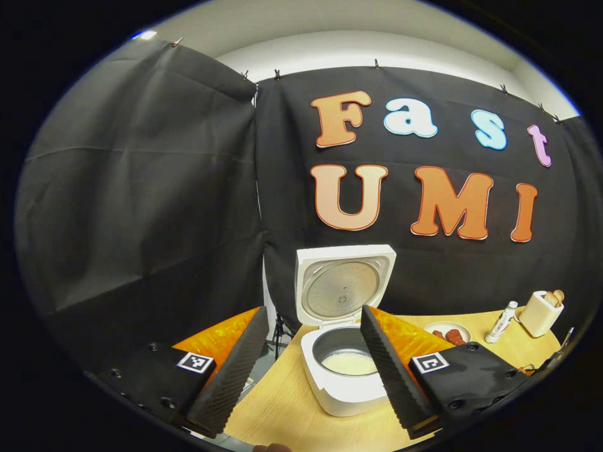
Q: Is the spot at (357, 208) further back in the scene than the rice cooker near (345, 369)?
A: Yep.
Q: Is the spot at (347, 297) further back in the scene than the spot at (400, 97)?
A: Nope.
Q: Is the spot at (405, 301) further back in the scene than the spot at (301, 293)?
A: Yep.
Q: Is the spot at (480, 220) further back in the scene than the spot at (266, 245)?
A: Nope.
Q: how far is the rice cooker near (345, 369) from the spot at (347, 297) in real life
In mm, please.
A: About 251 mm.
